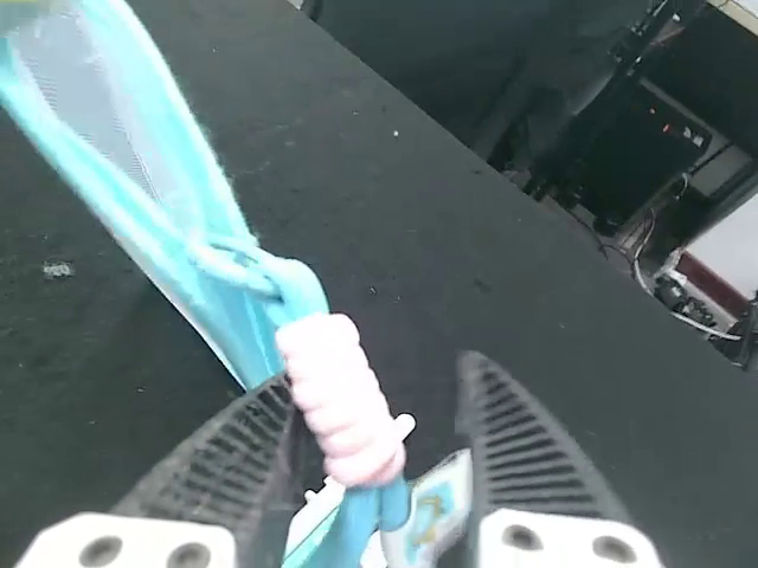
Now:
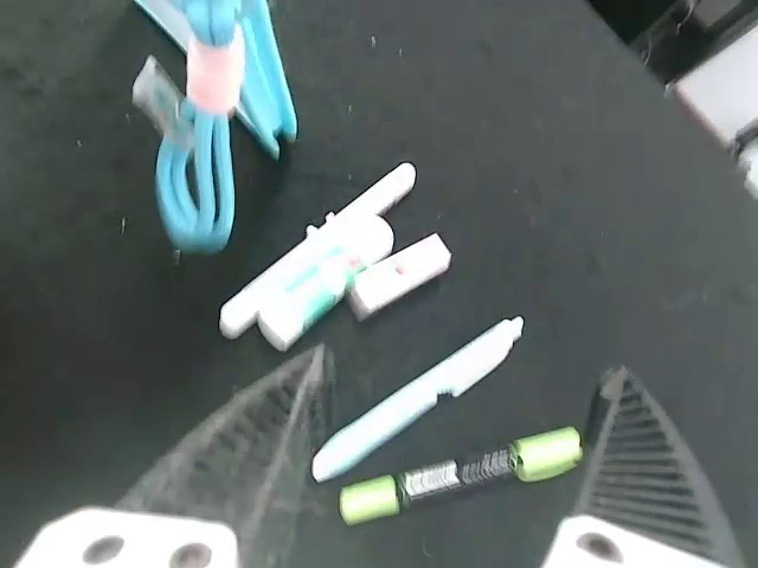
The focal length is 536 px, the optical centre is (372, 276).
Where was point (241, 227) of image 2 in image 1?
hidden
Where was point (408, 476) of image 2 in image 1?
out of view
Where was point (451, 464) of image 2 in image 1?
out of view
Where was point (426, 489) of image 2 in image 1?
out of view
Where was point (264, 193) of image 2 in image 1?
hidden
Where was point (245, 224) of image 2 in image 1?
hidden
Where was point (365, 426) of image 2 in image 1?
out of view
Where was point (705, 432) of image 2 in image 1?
out of view
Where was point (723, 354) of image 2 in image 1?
out of view
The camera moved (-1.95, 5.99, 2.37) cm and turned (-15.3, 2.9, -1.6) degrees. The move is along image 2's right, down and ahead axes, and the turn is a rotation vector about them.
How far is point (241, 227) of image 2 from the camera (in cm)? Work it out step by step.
In image 1: hidden, so can't triangulate
Estimated depth: about 27.6 cm
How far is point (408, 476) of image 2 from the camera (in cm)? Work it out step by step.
In image 1: out of view, so can't triangulate
Estimated depth: about 26.7 cm
